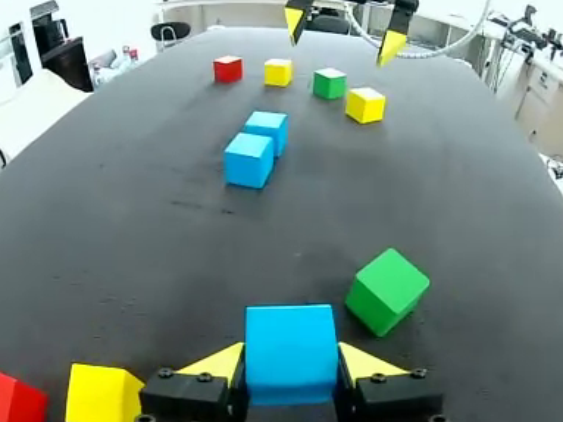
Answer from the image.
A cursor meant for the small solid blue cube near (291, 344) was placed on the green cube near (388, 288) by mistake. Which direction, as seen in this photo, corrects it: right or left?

left

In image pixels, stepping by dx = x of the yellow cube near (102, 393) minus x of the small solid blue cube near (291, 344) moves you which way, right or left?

left

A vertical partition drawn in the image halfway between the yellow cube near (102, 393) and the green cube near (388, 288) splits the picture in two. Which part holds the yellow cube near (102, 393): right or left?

left

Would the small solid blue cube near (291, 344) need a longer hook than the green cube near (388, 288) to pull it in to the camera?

no

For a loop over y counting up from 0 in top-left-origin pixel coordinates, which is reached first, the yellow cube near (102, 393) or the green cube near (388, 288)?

the green cube

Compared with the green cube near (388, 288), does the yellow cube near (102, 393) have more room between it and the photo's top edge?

yes

